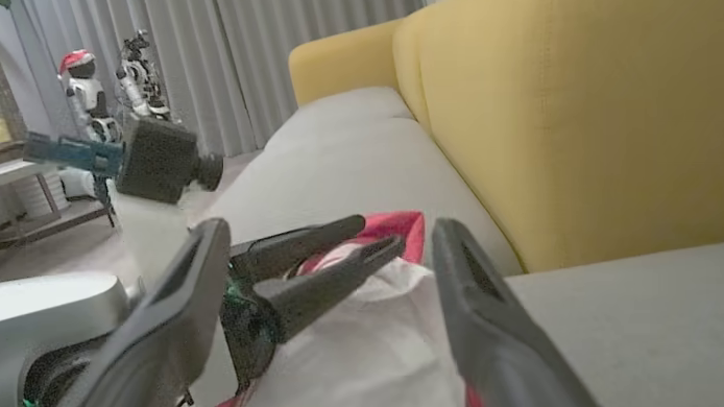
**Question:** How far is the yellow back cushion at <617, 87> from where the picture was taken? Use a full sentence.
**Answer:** Along the camera's viewing axis, the yellow back cushion at <617, 87> is 21.6 in out.

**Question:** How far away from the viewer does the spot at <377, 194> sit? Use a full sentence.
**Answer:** The depth of the spot at <377, 194> is 34.0 in.

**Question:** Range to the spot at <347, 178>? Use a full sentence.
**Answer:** The depth of the spot at <347, 178> is 38.7 in.

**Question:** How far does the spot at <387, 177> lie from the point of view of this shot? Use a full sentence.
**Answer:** The distance between the lens and the spot at <387, 177> is 37.9 in.

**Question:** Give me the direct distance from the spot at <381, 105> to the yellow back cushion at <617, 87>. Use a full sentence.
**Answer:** The distance separating the spot at <381, 105> and the yellow back cushion at <617, 87> is roughly 61.0 in.

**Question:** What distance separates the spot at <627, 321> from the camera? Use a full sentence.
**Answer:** The camera sees the spot at <627, 321> at a depth of 15.3 in.

